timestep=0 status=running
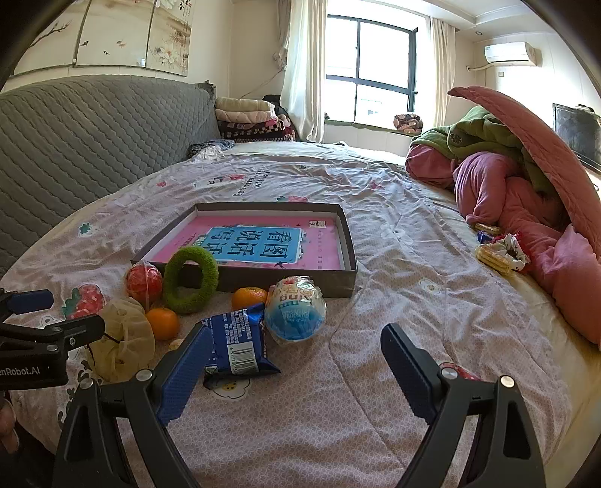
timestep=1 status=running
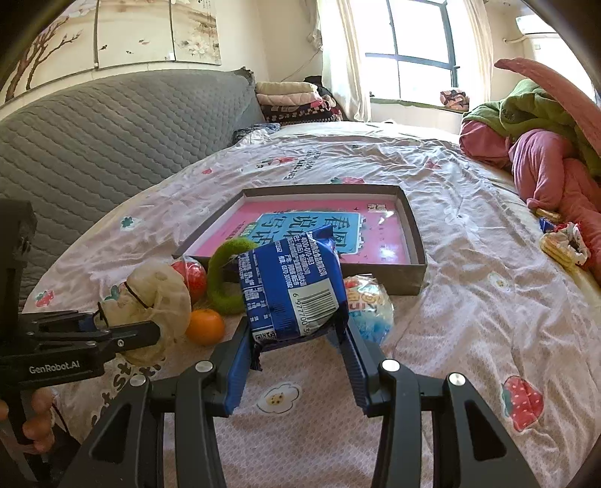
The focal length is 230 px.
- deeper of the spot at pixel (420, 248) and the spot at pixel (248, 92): the spot at pixel (248, 92)
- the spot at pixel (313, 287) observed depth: 111 millimetres
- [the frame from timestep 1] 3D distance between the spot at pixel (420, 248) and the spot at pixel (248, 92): 1845 millimetres
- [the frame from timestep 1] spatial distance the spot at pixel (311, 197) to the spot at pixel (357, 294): 295 millimetres
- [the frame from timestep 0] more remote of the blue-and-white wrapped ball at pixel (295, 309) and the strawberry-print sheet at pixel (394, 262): the strawberry-print sheet
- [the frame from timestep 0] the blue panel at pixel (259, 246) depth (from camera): 348 millimetres
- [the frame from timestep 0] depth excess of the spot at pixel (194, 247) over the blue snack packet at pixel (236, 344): 62 millimetres
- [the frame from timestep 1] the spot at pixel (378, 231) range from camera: 302 millimetres
